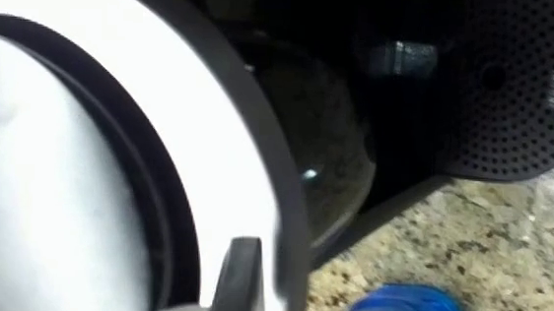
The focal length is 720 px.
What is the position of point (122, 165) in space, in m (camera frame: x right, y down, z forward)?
(-0.034, 0.003, 0.164)

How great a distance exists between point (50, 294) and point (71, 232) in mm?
21

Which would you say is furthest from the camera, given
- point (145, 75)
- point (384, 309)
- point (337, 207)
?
point (384, 309)

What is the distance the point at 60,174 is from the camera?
17.3 cm

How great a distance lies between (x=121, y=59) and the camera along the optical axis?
166 millimetres

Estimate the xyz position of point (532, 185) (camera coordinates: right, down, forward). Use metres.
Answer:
(0.150, 0.018, 0.415)

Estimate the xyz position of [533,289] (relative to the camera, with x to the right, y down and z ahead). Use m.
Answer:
(0.157, 0.082, 0.428)

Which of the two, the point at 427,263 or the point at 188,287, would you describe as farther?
the point at 427,263

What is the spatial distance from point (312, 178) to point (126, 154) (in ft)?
0.243

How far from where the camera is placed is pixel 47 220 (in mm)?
180

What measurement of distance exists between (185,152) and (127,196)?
0.054ft

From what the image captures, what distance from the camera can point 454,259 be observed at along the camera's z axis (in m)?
0.461

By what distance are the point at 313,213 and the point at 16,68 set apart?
0.096m

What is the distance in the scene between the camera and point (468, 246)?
45.2cm

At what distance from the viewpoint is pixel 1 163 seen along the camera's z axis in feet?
0.602

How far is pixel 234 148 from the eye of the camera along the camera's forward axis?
159 mm

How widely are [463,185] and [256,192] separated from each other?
311 millimetres

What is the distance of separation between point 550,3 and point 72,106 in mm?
270

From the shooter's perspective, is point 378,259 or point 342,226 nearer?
point 342,226

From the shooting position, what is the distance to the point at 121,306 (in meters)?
0.174

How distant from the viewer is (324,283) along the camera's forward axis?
1.785 ft

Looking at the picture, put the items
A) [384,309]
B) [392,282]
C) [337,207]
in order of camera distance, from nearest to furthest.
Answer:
[337,207] < [384,309] < [392,282]
